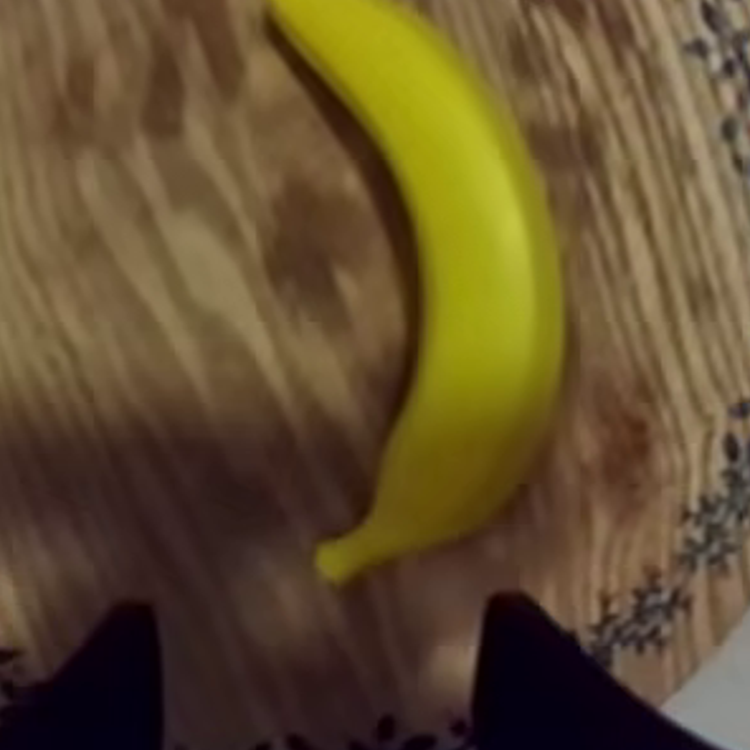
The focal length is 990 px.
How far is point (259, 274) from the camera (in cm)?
26.6
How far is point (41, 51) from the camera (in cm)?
27.6
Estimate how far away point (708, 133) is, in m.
0.247
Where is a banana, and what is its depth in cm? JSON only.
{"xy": [464, 442], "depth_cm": 24.4}
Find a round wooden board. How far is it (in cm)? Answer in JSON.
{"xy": [79, 269], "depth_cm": 27.2}
